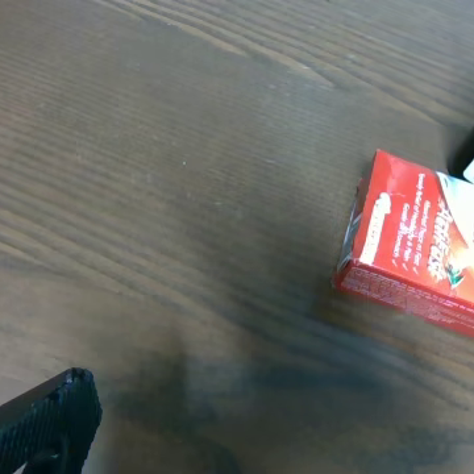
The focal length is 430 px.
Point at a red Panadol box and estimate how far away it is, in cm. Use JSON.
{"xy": [432, 258], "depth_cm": 19.4}
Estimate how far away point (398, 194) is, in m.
0.208
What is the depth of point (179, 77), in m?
0.267
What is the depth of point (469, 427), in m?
0.191
